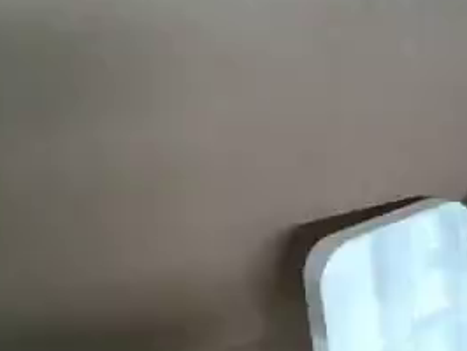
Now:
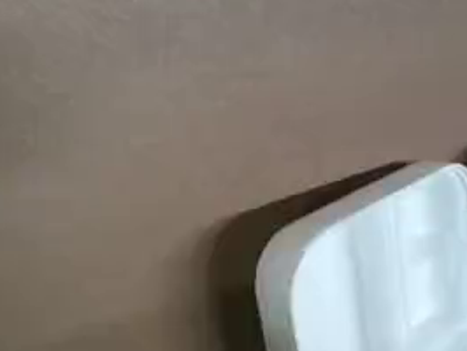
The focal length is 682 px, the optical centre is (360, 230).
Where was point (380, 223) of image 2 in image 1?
[394, 239]
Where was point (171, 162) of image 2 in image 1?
[256, 191]
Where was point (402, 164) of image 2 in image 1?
[420, 197]
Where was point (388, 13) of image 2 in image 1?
[411, 97]
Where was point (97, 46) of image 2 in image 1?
[216, 120]
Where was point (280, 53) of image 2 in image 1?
[331, 124]
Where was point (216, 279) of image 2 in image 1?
[281, 267]
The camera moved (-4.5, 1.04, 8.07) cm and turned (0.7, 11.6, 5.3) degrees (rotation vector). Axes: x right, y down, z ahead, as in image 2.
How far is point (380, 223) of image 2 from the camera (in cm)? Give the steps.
Same point in image 1: (394, 239)
Lens distortion: small
Without the rotation = (394, 239) rotated by (-0.7, -11.6, -5.3) degrees = (256, 251)
Disparity in x = 256 - 380 = -124 px
Pixels from centre = 256 - 360 = -104 px
Depth = (focal length × move right - pixels from centre × move ahead) / disparity = (682 × (-4.5) - (-104) × 8.07) / (-124) = (-3069 - (-839.28)) / (-124) = -2229.72 / (-124) = 18.0 cm
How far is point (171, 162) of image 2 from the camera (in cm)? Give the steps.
Same point in image 1: (256, 191)
Lens distortion: small
Without the rotation = (256, 191) rotated by (-0.7, -11.6, -5.3) degrees = (105, 214)
Disparity in x = 105 - 171 = -66 px
Pixels from centre = 105 - 360 = -255 px
Depth = (focal length × move right - pixels from centre × move ahead) / disparity = (682 × (-4.5) - (-255) × 8.07) / (-66) = (-3069 - (-2057.85)) / (-66) = -1011.15 / (-66) = 15.3 cm
